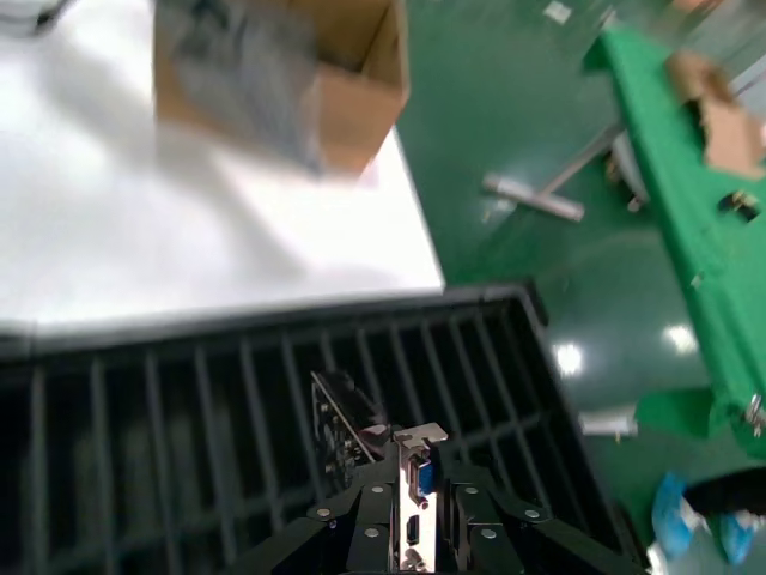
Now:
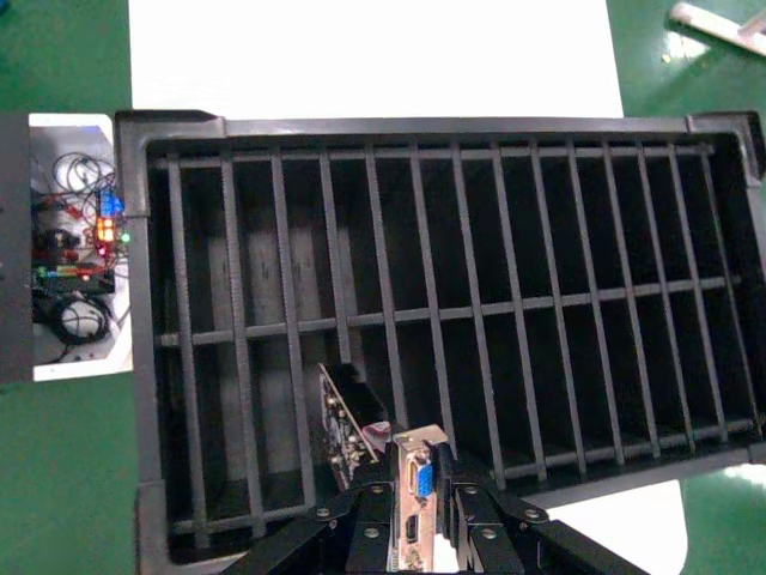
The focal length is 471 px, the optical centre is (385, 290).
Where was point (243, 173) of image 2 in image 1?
[61, 388]
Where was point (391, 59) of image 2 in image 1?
[228, 250]
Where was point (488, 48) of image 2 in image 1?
[318, 234]
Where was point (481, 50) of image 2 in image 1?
[311, 237]
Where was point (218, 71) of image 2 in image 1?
[45, 275]
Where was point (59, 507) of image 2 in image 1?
out of view
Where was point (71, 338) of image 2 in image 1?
out of view
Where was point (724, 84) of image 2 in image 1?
[533, 232]
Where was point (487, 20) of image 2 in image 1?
[314, 212]
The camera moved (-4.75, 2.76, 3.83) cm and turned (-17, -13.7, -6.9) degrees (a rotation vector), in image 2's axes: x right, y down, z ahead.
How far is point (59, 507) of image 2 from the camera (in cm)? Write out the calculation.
Same point in image 1: out of view, so can't triangulate
Estimated depth ≈ 101.0 cm
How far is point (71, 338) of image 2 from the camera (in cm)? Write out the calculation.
Same point in image 1: out of view, so can't triangulate
Estimated depth ≈ 98.1 cm
